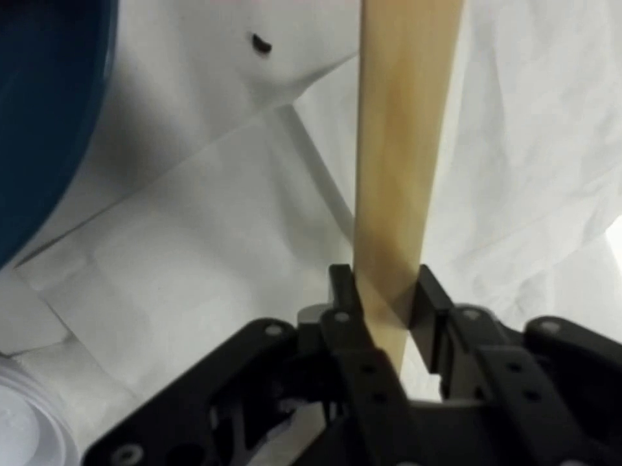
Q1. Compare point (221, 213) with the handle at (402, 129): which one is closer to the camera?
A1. The handle at (402, 129)

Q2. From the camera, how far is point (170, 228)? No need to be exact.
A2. Approximately 177 mm

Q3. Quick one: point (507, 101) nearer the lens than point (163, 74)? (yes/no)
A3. No

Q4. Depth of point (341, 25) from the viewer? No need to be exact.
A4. Approximately 161 mm

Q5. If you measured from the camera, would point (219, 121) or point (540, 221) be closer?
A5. Point (219, 121)

